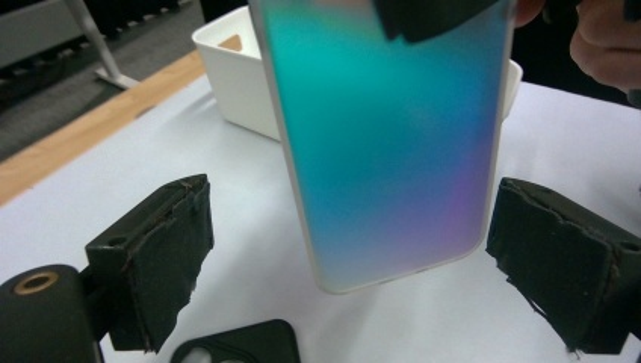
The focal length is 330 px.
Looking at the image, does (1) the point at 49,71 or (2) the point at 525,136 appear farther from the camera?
(1) the point at 49,71

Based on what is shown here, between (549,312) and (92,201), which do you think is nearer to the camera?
(549,312)

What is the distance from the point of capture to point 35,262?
254 millimetres

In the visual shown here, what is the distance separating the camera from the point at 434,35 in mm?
85

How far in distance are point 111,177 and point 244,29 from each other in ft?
0.67

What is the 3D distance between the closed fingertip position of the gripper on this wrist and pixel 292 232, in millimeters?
162

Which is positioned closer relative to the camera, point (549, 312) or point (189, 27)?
point (549, 312)

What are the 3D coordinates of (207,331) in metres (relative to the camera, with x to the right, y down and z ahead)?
(-0.075, 0.100, 0.217)

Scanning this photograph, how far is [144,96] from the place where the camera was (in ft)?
1.47

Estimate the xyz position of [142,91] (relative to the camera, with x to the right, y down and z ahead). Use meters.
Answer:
(-0.248, -0.127, 0.456)

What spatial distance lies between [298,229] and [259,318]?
0.08m

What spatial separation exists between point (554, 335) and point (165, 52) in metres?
2.13

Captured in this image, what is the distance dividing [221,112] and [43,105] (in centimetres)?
169.1

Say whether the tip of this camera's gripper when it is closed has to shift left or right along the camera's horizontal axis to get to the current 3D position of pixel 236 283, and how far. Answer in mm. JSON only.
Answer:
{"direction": "left", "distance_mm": 71}

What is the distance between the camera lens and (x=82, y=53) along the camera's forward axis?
1852 mm

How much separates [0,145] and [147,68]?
28.55 inches

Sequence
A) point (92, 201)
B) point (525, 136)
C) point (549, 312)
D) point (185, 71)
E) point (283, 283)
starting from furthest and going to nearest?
point (185, 71)
point (525, 136)
point (92, 201)
point (283, 283)
point (549, 312)

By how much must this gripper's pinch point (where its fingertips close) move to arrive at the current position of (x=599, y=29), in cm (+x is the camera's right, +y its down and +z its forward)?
(10.1, -6.8, 1.6)

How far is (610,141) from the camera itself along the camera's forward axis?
0.34 metres

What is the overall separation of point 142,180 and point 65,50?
2.03m

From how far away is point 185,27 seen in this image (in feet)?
6.83

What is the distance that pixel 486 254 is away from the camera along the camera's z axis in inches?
9.90

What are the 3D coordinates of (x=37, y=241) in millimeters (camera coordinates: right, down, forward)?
(-233, 48, 268)

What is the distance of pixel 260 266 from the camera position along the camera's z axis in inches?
9.79

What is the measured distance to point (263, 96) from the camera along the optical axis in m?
0.30

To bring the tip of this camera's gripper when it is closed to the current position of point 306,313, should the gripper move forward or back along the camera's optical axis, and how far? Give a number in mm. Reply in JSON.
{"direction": "forward", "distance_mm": 111}

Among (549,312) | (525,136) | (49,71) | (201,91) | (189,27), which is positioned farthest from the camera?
(189,27)
